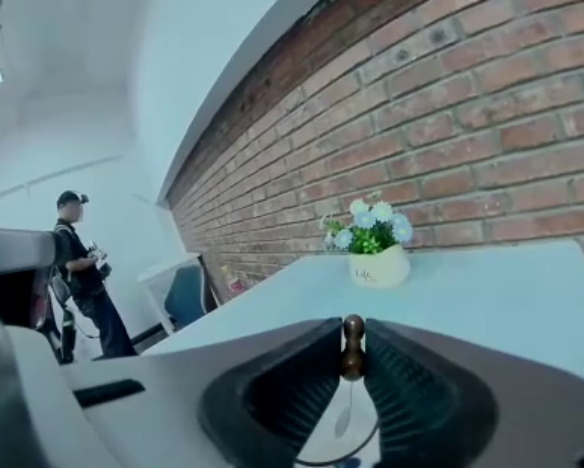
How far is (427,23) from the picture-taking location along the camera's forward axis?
0.909ft

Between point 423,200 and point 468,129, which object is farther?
point 423,200

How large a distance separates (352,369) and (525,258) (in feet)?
1.336

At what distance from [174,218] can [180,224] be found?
27.9cm

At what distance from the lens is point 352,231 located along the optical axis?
405 millimetres

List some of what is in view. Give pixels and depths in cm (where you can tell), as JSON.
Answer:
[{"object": "person", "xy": [77, 267]}, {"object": "spoon", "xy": [353, 351], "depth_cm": 10.1}]

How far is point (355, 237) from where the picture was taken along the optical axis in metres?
0.397

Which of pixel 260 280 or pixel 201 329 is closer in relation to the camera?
pixel 201 329

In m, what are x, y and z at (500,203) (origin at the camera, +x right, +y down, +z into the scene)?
(0.385, -0.052, 0.309)

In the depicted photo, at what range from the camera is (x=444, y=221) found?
1.361ft

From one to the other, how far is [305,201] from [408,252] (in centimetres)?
37.2

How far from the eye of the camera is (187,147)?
1245 mm

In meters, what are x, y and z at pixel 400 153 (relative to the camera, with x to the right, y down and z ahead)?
(0.234, -0.179, 0.440)

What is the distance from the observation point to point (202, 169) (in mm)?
1397

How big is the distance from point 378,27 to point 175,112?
106.7cm

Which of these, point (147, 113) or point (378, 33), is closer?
point (378, 33)

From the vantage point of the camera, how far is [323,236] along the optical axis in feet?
2.439

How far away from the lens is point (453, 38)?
256mm
